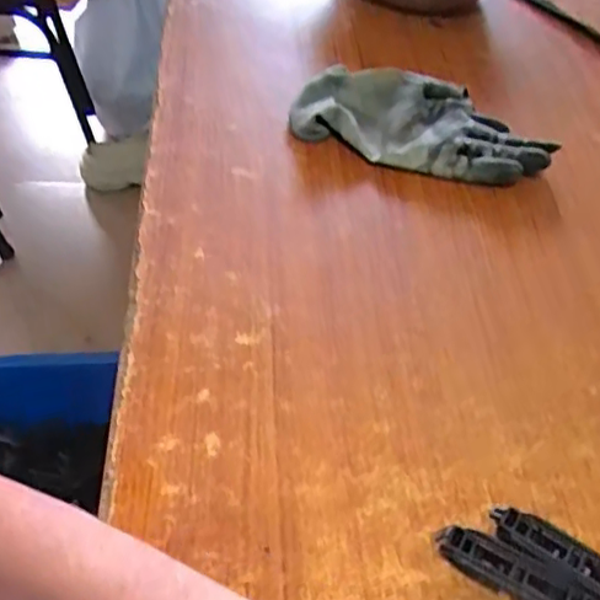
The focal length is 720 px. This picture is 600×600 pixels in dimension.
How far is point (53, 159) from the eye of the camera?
4.981ft

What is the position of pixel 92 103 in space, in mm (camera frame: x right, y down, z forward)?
(-426, -404, 1496)

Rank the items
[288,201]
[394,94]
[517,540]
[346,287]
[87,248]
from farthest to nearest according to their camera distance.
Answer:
[87,248], [394,94], [288,201], [346,287], [517,540]

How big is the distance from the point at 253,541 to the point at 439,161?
332 millimetres

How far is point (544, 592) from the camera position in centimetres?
34.2

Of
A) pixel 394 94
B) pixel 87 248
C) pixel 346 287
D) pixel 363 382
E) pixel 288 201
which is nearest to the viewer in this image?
pixel 363 382

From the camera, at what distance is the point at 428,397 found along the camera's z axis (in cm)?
43.2

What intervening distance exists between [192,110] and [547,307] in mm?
314

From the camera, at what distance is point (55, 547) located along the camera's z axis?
0.878 ft

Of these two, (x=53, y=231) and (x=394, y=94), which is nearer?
(x=394, y=94)

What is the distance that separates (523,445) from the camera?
1.355ft

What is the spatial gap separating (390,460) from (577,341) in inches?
6.43

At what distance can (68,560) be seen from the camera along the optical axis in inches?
10.44

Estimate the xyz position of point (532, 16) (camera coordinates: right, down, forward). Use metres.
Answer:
(0.247, -0.300, 0.761)

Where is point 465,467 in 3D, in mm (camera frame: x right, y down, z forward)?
(91, 93, 399)

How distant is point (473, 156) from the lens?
563mm

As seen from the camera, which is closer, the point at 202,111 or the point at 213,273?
the point at 213,273

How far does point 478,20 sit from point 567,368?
0.426 meters

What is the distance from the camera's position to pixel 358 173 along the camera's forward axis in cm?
55.7

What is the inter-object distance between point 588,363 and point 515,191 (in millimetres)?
162

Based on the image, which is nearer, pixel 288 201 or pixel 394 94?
pixel 288 201

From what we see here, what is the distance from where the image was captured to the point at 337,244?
50.2cm

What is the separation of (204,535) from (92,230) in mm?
1086
